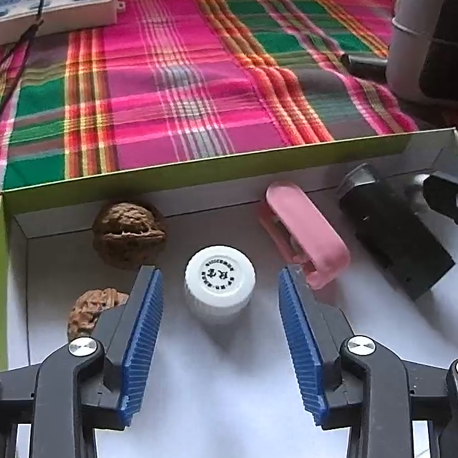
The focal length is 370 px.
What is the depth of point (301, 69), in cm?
26.6
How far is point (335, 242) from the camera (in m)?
0.147
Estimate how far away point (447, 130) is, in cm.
18.6
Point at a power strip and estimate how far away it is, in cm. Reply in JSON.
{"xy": [85, 2], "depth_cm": 28.3}
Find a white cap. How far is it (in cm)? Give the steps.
Pixel: (218, 278)
Edge pixels: (220, 246), (220, 322)
Size in pixels = 322 - 246 = 76 px
True size ≈ 3.0 cm
Distance from the camera = focal length * true size / size in pixels = 370 * 3.0 / 76 = 14.6 cm
